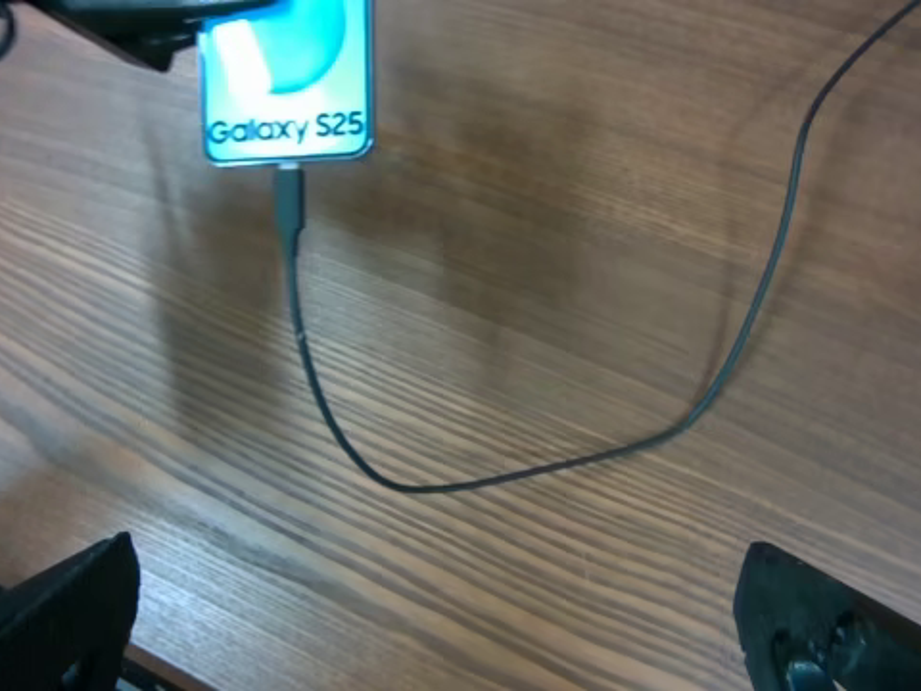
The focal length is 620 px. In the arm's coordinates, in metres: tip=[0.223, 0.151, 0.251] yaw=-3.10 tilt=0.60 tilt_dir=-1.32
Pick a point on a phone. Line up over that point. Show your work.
Phone: pixel (286, 54)
Where the gripper would land: (504, 480)
Offset right in the picture ≈ -0.075 m
Offset up in the picture ≈ 0.164 m
Picture right, in the arm's axes = (cos(yaw), sin(yaw)) = (cos(-3.10), sin(-3.10)) = (-0.999, -0.042)
Picture up, in the arm's axes = (-sin(yaw), cos(yaw)) = (0.042, -0.999)
Move = offset right × picture right + offset up × picture up = -0.075 × (-0.999, -0.042) + 0.164 × (0.042, -0.999) = (0.082, -0.161) m
New position = tip + move = (0.223, 0.151) + (0.082, -0.161) = (0.305, -0.010) m
Distance to move = √(0.082² + (-0.161)²) = 0.181 m
Lined up already (within 0.02 m)? 0.181 ≥ 0.02, so no
